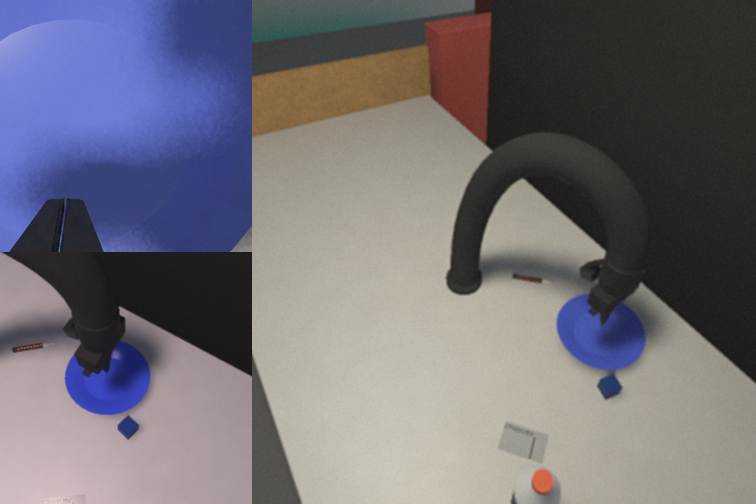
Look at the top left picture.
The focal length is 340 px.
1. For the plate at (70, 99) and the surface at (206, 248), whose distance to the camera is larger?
The surface at (206, 248).
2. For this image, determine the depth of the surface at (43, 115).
145 mm.
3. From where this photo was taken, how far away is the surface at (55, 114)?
146 mm.
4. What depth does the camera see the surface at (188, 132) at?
161 mm.
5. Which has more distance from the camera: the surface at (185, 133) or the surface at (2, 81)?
The surface at (185, 133).
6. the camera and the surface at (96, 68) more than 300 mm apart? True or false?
False.
